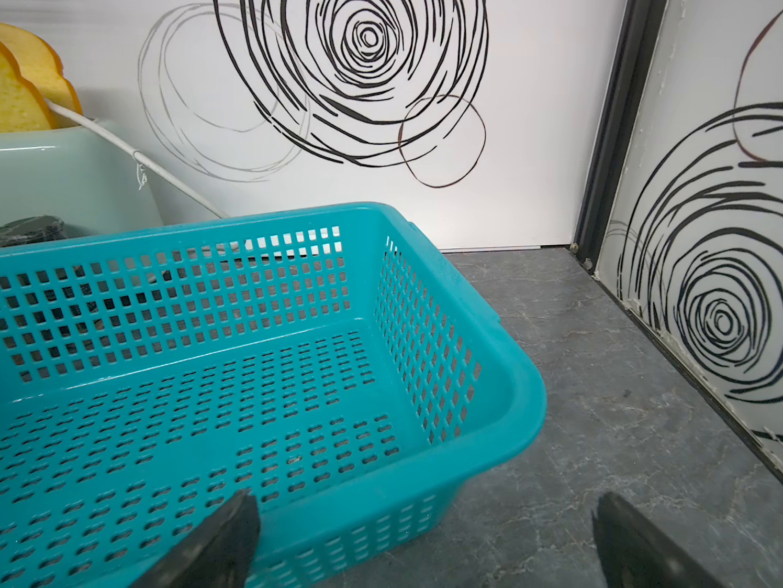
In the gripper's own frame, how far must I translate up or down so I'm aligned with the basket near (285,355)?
113 millimetres down.
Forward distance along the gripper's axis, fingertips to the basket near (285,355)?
Approx. 185 millimetres.
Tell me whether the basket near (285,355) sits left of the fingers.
Yes
